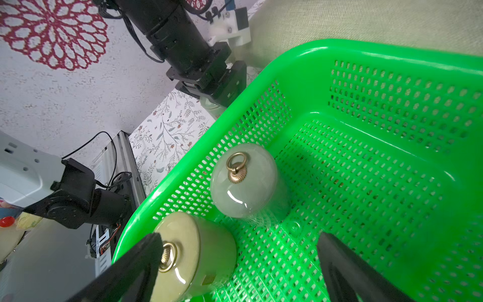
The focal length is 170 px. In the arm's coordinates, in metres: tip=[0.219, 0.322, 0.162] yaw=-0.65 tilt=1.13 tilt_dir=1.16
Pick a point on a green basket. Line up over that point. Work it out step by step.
Green basket: at (364, 116)
Going straight down, the gripper lands at: (295, 260)
Offset right in the image ≈ 0.122 m
Offset up in the image ≈ 0.148 m
Image right, in the arm's axes = (cos(yaw), sin(yaw)) = (cos(-0.65), sin(-0.65)) = (0.796, -0.605)
Image up, in the arm's axes = (-sin(yaw), cos(yaw)) = (0.605, 0.796)
Move = offset right * image right + offset up * image up = 0.122 * (0.796, -0.605) + 0.148 * (0.605, 0.796) = (0.187, 0.044) m
Goal = tip + move = (0.219, 0.322) + (0.187, 0.044) = (0.406, 0.366) m
Length of the move = sqrt(0.187^2 + 0.044^2) = 0.192 m
Lined up already (within 0.02 m)? 0.192 >= 0.02, so no
